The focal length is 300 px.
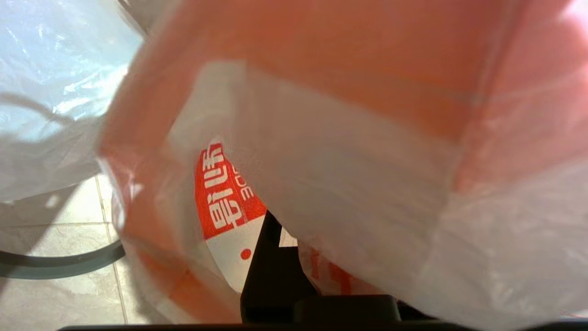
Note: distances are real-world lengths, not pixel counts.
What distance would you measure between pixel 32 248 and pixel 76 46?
0.27 metres

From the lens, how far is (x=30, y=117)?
21.6cm

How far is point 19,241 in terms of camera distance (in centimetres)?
34.3

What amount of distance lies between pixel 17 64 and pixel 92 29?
5.2 centimetres

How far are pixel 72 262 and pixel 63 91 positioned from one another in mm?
239

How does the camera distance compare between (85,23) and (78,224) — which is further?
(78,224)

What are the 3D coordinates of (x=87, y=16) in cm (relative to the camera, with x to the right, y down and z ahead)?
(-14.4, -10.7, 21.5)

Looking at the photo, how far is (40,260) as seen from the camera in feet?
1.16

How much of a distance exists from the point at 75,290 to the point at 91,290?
0.70 inches

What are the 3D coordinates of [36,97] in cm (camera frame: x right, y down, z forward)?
(-17.9, -4.9, 21.4)

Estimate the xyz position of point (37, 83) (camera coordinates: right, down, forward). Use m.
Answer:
(-0.176, -0.058, 0.211)

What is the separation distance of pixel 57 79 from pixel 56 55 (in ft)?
0.06

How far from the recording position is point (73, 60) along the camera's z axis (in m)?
0.22

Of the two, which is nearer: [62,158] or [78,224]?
[62,158]

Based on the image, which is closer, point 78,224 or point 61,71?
point 61,71

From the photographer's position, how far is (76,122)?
23.3cm

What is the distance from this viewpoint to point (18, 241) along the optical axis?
343 mm

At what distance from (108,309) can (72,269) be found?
0.271 ft

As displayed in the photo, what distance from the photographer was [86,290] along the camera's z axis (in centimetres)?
38.5

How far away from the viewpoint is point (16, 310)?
377 mm

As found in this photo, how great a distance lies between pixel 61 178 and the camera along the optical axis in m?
0.24
